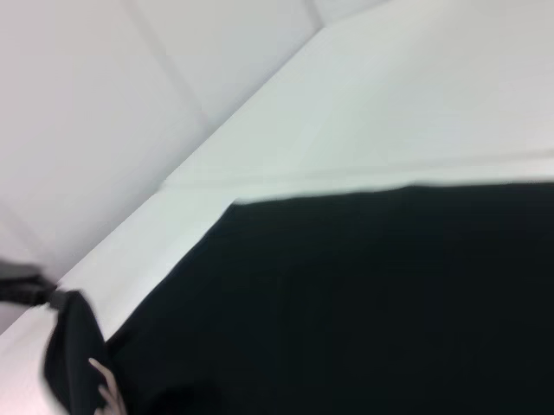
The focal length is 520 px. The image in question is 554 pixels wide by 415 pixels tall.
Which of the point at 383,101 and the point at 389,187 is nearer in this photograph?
the point at 389,187

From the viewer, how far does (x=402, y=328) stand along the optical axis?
375mm

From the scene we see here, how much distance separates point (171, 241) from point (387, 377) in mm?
454

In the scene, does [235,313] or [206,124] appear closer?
[235,313]

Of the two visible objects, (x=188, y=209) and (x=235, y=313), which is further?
(x=188, y=209)

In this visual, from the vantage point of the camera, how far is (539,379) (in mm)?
292

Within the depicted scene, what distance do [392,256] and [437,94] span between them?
0.29m

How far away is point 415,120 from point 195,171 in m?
0.44

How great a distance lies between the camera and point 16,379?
0.66 metres

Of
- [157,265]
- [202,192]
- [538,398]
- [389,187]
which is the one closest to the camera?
[538,398]

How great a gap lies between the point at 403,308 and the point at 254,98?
2.620 feet

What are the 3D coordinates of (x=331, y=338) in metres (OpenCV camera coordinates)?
(0.038, 0.100, 0.406)

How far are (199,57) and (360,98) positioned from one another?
0.42 m

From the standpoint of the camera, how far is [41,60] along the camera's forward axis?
88.0 cm

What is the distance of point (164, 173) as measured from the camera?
1.04 m

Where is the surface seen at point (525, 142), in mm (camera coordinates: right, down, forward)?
(219, -60, 478)

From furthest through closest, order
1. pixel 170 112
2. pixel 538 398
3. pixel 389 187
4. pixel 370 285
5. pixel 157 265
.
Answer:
pixel 170 112
pixel 157 265
pixel 389 187
pixel 370 285
pixel 538 398

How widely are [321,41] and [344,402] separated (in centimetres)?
95.6

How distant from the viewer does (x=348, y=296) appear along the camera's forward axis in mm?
433

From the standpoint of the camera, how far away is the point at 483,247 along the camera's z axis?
396 mm

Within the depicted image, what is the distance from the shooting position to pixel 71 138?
0.92 meters

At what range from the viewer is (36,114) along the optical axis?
88.4cm

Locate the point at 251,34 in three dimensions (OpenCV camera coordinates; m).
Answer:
(-0.066, -0.377, 1.136)
